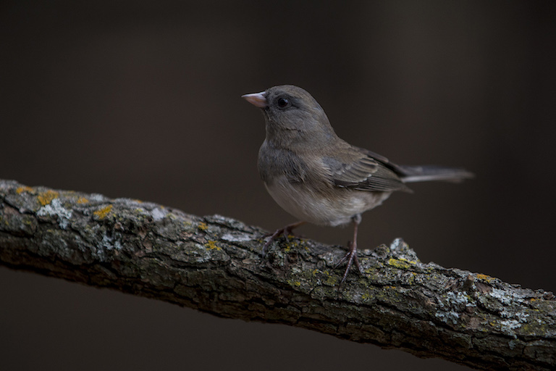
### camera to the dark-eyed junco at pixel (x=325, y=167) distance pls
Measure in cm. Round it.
38 centimetres

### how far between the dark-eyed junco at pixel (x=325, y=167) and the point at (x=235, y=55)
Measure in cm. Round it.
19 centimetres

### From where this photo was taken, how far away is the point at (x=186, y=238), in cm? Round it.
36 centimetres

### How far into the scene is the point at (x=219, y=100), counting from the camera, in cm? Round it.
54 centimetres

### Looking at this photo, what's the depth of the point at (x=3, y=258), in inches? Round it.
15 inches

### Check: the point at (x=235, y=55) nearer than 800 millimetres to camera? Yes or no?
yes

